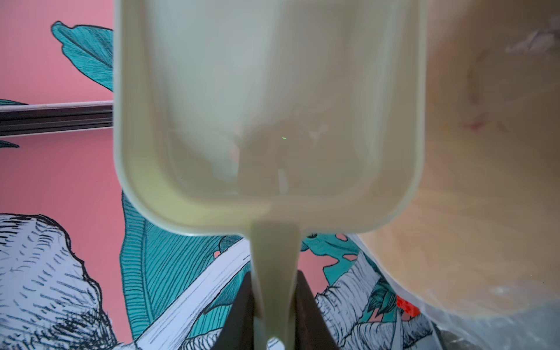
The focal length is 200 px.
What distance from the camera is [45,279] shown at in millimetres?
305

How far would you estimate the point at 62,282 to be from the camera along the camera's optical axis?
0.309 meters

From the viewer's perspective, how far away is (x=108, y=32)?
302 millimetres

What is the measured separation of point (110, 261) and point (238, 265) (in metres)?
0.214

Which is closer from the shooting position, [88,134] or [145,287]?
[145,287]

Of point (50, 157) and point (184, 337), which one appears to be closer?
point (184, 337)

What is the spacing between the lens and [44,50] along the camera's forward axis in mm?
300

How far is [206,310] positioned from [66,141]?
409mm

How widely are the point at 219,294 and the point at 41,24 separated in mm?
465

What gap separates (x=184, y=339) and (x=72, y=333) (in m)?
0.159

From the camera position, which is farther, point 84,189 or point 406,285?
point 84,189

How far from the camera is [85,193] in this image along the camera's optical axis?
363mm

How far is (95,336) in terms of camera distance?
297 mm

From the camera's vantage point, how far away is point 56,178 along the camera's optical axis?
0.360 meters

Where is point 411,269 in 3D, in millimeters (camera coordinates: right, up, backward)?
(86, -59, -123)

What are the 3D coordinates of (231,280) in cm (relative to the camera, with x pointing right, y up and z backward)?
(-8.0, -19.4, -36.7)

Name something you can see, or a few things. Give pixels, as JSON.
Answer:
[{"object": "dustpan", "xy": [266, 106]}]

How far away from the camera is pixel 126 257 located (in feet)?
1.119
